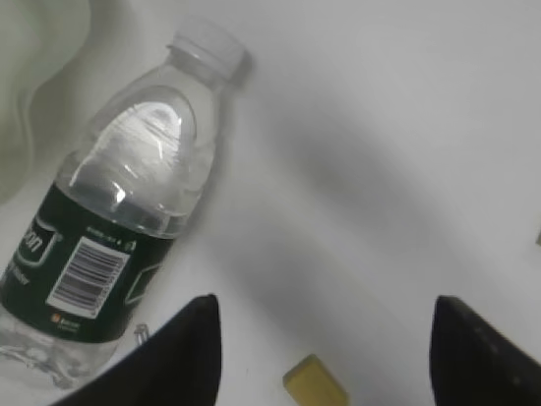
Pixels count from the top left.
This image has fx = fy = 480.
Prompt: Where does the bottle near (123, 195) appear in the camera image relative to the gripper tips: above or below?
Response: above

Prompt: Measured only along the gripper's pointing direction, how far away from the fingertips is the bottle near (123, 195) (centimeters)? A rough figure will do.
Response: 9 cm

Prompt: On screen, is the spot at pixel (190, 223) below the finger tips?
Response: no

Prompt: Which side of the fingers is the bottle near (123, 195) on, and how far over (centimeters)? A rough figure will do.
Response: left: 8 cm

